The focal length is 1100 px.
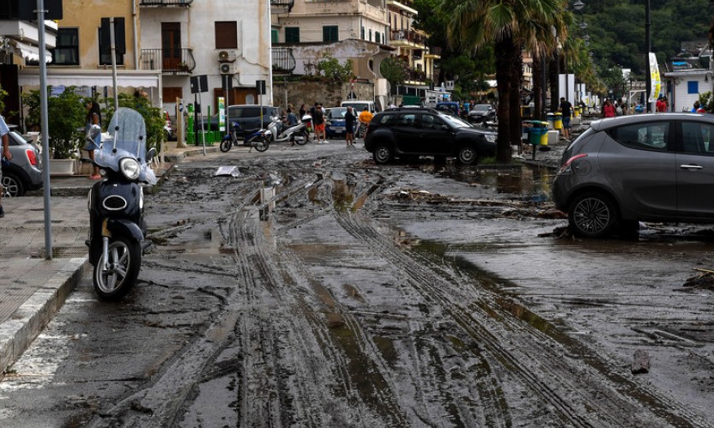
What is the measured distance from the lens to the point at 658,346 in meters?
7.68

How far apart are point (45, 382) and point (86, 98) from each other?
18.9 meters

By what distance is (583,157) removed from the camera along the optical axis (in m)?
14.5

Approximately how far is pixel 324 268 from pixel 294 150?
31.1 m

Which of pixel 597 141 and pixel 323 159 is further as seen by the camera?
pixel 323 159

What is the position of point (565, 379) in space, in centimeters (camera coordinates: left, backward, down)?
(-127, -668, 101)

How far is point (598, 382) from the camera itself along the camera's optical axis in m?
6.63

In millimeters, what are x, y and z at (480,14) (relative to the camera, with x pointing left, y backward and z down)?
(-3556, -31667, -5774)

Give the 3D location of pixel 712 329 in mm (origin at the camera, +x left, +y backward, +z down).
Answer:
(-2682, -8277, 873)

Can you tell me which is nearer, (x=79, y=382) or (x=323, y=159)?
(x=79, y=382)

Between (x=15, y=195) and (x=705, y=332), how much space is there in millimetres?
14557

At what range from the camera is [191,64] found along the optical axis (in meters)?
60.6

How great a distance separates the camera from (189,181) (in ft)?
84.2

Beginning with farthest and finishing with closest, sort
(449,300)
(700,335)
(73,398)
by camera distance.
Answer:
(449,300) > (700,335) > (73,398)

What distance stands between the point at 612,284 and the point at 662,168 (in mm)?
3920

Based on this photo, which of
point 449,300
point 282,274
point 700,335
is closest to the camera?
point 700,335

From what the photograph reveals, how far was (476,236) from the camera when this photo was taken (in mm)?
14767

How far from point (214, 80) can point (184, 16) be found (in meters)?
3.99

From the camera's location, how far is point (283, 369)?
23.1 feet

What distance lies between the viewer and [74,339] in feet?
27.2

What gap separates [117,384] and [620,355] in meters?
3.31

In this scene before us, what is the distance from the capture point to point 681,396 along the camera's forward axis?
631 centimetres

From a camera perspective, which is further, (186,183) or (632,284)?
(186,183)
